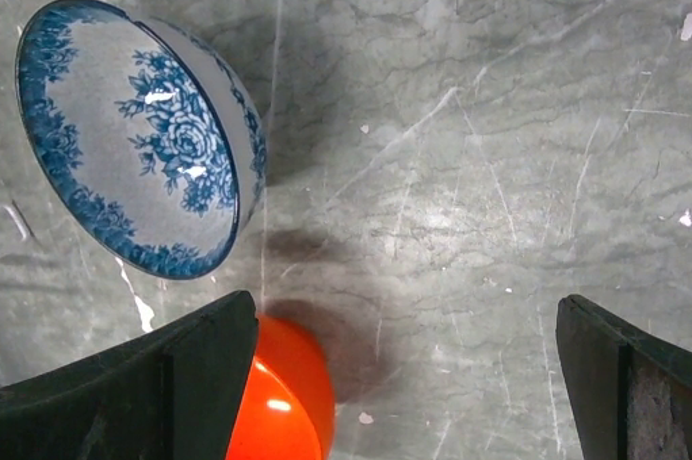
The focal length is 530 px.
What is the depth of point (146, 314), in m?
0.372
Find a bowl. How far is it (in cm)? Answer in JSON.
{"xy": [142, 127], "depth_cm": 26.4}
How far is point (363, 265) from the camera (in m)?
0.269
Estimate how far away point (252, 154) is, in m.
0.211
